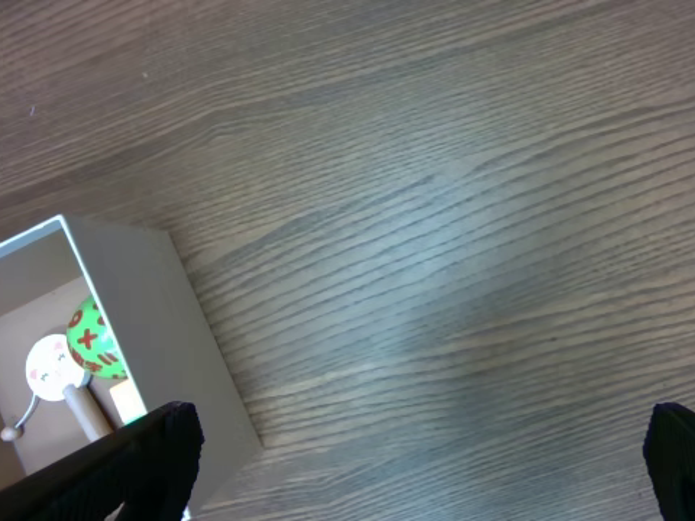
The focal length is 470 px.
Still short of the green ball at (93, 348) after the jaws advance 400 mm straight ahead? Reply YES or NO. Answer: NO
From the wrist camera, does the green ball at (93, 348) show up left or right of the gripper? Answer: left
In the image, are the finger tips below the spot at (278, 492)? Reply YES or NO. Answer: NO
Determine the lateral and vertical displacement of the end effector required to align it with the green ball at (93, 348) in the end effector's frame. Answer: 208 mm left, then 105 mm down
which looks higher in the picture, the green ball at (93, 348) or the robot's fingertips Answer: the green ball at (93, 348)
